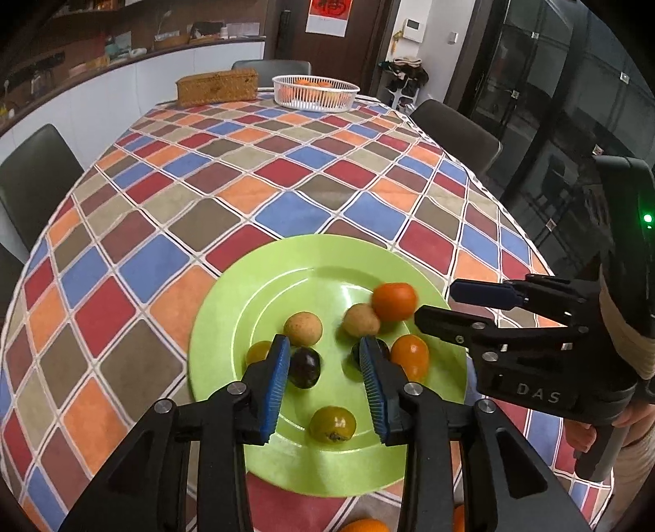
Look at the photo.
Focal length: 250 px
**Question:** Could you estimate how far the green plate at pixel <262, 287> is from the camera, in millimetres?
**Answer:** 206

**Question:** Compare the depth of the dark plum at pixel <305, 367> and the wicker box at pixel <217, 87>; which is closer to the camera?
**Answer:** dark plum

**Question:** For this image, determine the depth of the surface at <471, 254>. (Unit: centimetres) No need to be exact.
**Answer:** 30

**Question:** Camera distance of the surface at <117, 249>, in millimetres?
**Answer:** 218

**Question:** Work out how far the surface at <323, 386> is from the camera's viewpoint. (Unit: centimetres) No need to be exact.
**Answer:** 17

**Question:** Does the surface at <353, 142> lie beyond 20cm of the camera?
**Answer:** yes

